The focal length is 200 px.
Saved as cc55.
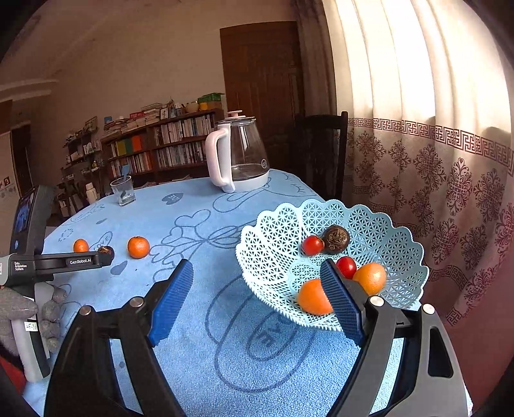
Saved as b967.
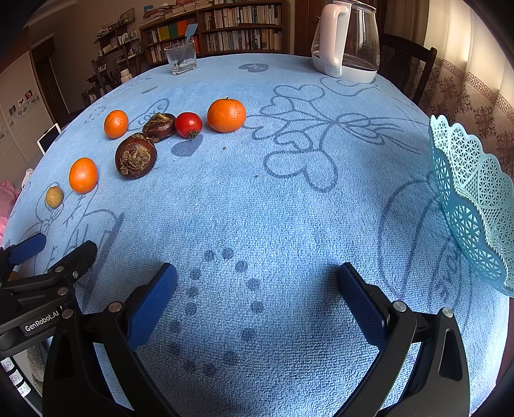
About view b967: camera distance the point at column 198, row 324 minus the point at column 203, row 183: -6 centimeters
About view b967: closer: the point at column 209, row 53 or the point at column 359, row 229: the point at column 359, row 229
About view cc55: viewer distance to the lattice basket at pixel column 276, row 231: 27 centimeters
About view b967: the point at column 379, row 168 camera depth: 15 centimeters
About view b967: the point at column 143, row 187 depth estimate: 15 centimeters
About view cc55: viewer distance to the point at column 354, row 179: 105 centimeters
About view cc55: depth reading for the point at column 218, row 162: 43 centimeters
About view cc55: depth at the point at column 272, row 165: 209 centimeters
